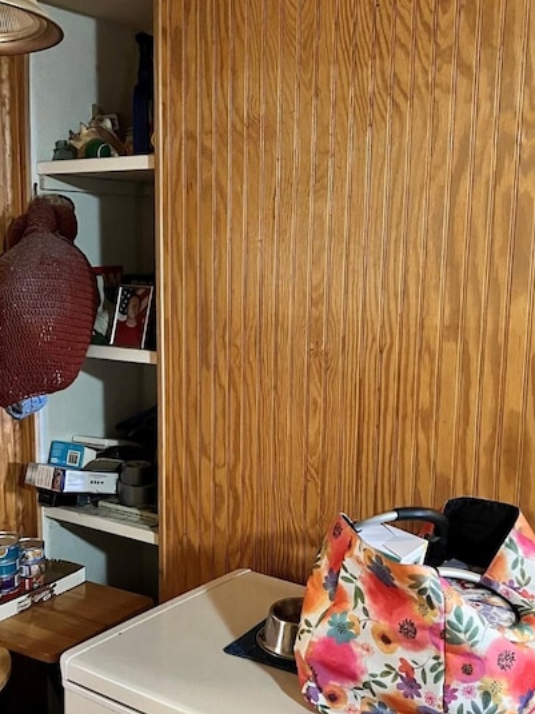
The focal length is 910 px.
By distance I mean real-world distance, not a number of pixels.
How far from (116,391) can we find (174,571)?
0.63 m

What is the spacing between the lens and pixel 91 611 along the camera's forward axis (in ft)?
6.70

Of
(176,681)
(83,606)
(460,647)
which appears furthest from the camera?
(83,606)

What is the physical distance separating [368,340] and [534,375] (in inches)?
12.4

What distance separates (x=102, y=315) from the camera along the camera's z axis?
2211 mm

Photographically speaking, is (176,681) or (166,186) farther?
(166,186)

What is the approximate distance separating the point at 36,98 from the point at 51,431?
2.70 ft

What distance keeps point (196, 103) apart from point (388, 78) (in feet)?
1.40

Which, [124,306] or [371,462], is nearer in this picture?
[371,462]

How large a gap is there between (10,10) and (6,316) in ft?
2.81

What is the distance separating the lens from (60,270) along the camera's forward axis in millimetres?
1949

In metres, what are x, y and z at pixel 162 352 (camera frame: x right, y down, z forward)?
(-0.23, -0.01, 1.99)

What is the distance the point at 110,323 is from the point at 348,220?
0.72 metres

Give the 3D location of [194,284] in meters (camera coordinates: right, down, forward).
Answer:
(-0.16, -0.15, 1.94)

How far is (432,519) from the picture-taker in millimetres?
1493

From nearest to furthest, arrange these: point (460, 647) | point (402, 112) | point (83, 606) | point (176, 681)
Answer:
point (460, 647), point (176, 681), point (402, 112), point (83, 606)

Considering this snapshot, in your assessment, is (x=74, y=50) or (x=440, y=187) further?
(x=74, y=50)

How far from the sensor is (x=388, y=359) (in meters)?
1.72

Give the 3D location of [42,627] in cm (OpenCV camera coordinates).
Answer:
(-49, 59, 194)

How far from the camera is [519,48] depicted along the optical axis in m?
1.55

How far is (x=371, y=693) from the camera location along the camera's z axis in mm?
1265

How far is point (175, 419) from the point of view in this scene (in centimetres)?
200

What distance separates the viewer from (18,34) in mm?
1160
